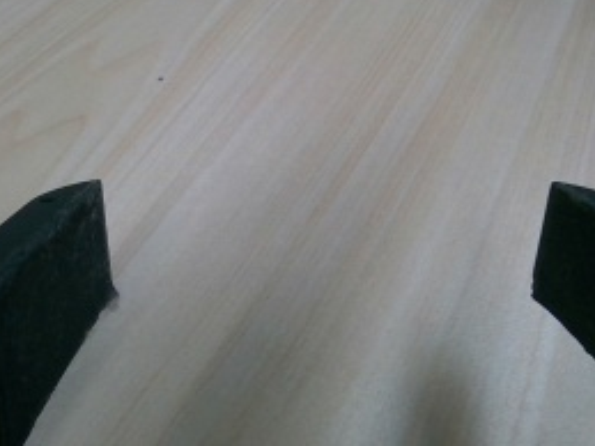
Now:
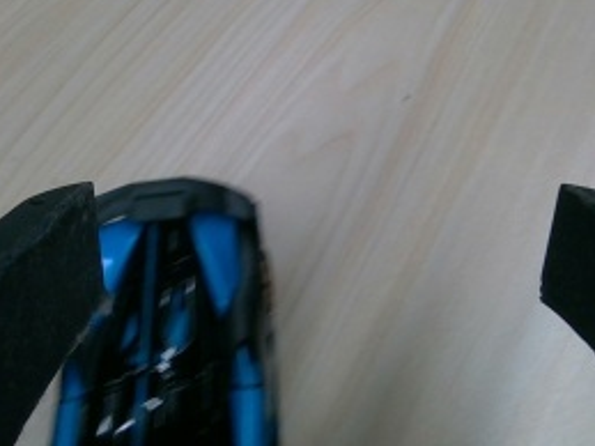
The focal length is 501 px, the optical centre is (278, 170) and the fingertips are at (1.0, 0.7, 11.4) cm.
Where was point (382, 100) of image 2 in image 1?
[132, 80]
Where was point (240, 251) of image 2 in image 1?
out of view
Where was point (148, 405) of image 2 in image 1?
out of view
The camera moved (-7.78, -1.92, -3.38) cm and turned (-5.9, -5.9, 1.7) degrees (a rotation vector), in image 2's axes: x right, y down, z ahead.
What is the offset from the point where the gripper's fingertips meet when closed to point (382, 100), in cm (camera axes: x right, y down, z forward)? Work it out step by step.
Match in image 1: (132, 80)
Lens distortion: small
With the camera's turn undone = (132, 80) rotated by (5.9, 5.9, -1.7) degrees = (180, 32)
Disparity in x = 180 - 382 = -202 px
Pixels from centre = 180 - 278 = -98 px
Depth = (focal length * move right - pixels from centre * move ahead) / disparity = (501 * (-7.78) - (-98) * (-3.38)) / (-202) = (-3897.78 - 331.24) / (-202) = -4229.02 / (-202) = 20.9 cm
Right of the camera = (x - centre x) * depth / focal length = (382 - 278) * 20.9 / 501 = 4.3 cm
Down from the camera = (y - centre y) * depth / focal length = (100 - 170) * 20.9 / 501 = -2.9 cm
From the fingertips = (right, down, depth) - fingertips = (4.3, -2.9, 20.9) - (1.0, 0.7, 11.4) = (3.3, -3.6, 9.5) cm
If I closed now, would that point be between the fingertips? no
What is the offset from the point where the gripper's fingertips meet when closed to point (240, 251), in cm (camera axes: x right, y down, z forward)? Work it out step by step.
Match in image 1: out of view, so can't triangulate
Depth by eye ~ 15.5 cm
Right of the camera = (x - centre x) * depth / focal length = (240 - 278) * 15.5 / 501 = -1.2 cm
Down from the camera = (y - centre y) * depth / focal length = (251 - 170) * 15.5 / 501 = 2.5 cm
From the fingertips = (right, down, depth) - fingertips = (-1.2, 2.5, 15.5) - (1.0, 0.7, 11.4) = (-2.2, 1.8, 4.1) cm
If I closed now, would that point be between the fingertips? no
